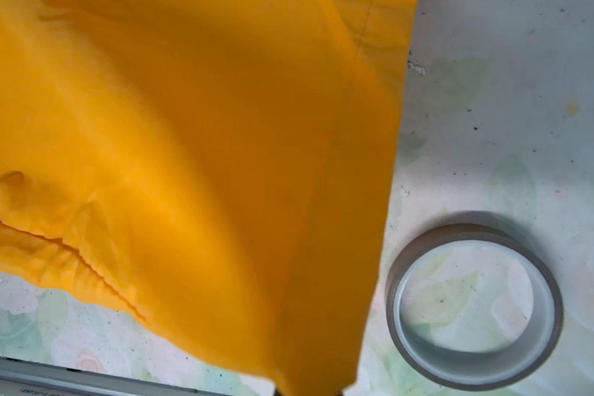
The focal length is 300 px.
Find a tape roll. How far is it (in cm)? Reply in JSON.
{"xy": [474, 371], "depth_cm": 18.3}
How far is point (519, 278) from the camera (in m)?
0.177
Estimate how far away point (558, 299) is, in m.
0.161
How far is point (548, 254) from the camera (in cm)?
17.2
